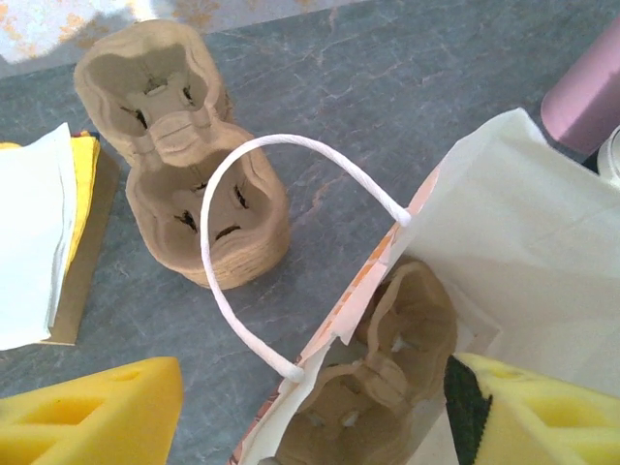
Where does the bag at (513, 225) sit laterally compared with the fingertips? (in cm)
10.5 cm right.
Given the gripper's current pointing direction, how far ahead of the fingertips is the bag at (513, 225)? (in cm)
11.0 cm.
